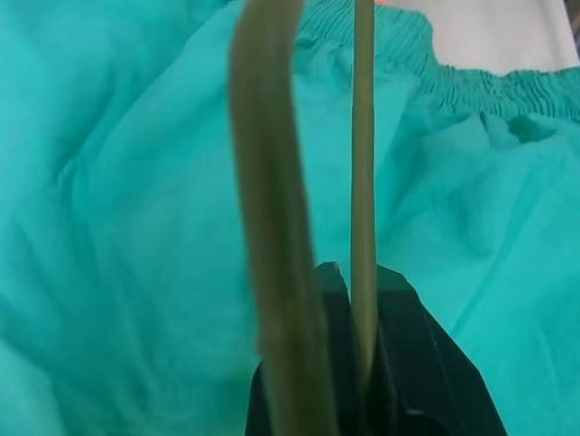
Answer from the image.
depth of the spot at pixel (565, 296) (mm): 151
which farther the spot at pixel (454, 147) or the spot at pixel (374, 350): spot at pixel (454, 147)
the spot at pixel (57, 77)-the spot at pixel (210, 300) closer to camera: spot at pixel (210, 300)
the spot at pixel (565, 296) → the spot at pixel (374, 350) length (mm): 119
depth to the spot at pixel (540, 284) (mm): 149
depth reading for the spot at pixel (505, 339) (mm): 144
